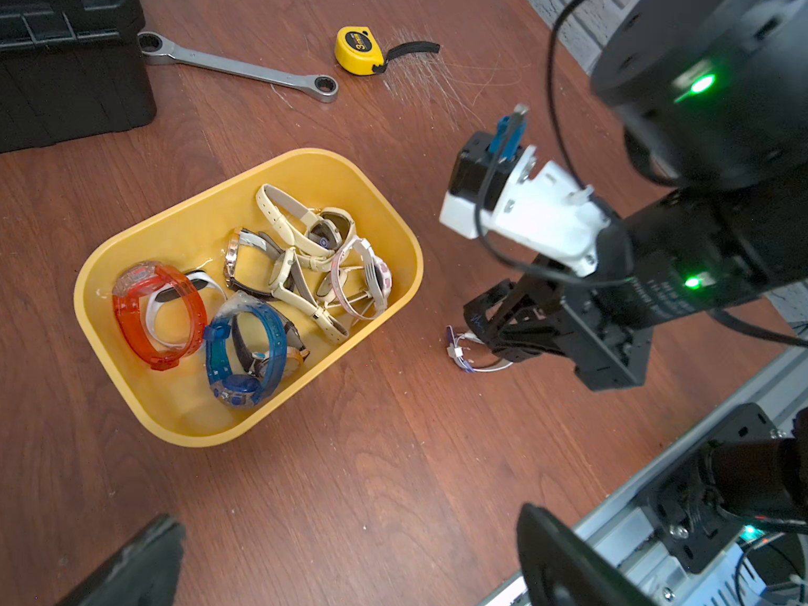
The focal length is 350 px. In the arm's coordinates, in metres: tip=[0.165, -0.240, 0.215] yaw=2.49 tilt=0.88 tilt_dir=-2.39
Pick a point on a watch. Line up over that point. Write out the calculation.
Watch: at (243, 388)
Spot straight below the gripper: (304, 489)
Error right in the image ~ -0.052 m
Error up in the image ~ 0.066 m
Image right, in the arm's axes = (cos(yaw), sin(yaw)) = (cos(2.49), sin(2.49)) = (-0.795, 0.606)
Image up, in the arm's axes = (-sin(yaw), cos(yaw)) = (-0.606, -0.795)
Move = error right * image right + error up * image up = -0.052 * (-0.795, 0.606) + 0.066 * (-0.606, -0.795) = (0.001, -0.084) m
New position = tip + move = (0.165, -0.240) + (0.001, -0.084) = (0.166, -0.324) m
Length of the move = sqrt(0.001**2 + (-0.084)**2) = 0.084 m
Lined up to begin with (within 0.02 m)? 0.084 >= 0.02, so no
